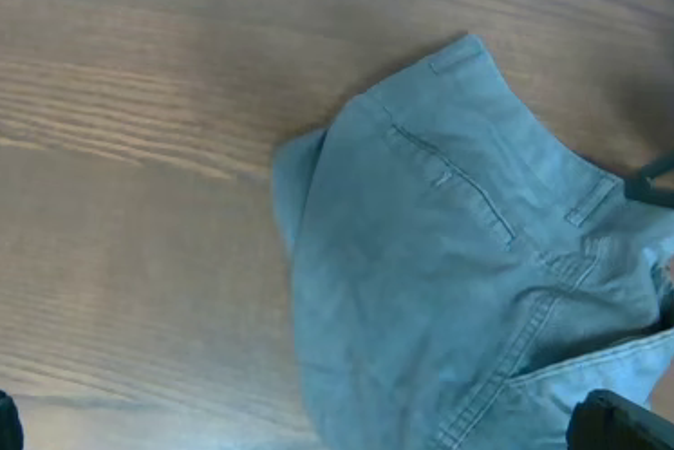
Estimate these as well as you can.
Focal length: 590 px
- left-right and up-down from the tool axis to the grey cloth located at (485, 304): Right 13.9 cm, down 18.1 cm.
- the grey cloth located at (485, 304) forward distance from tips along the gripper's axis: 29.4 cm.
